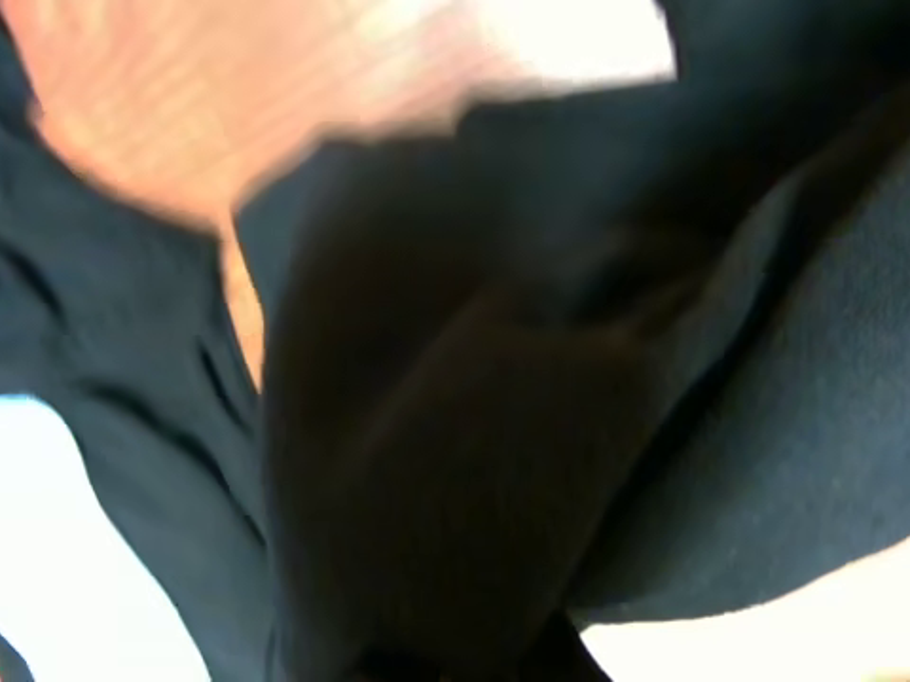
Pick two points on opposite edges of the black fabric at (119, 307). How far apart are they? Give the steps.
Real span ≈ 11.7 cm
Opposite edges: (27, 391), (200, 235)
Apparent span = √((200 - 27)² + (391 - 235)²) = 233 px
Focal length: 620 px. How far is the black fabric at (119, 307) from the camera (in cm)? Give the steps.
Distance from the camera = focal length · real span / apparent span = 620 · 11.7 / 233 = 31.1 cm
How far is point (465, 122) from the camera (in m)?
0.269
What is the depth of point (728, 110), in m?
0.252
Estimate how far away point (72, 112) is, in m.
0.279
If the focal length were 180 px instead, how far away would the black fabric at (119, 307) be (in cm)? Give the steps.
Distance from the camera = focal length · real span / apparent span = 180 · 11.7 / 233 = 9.0 cm
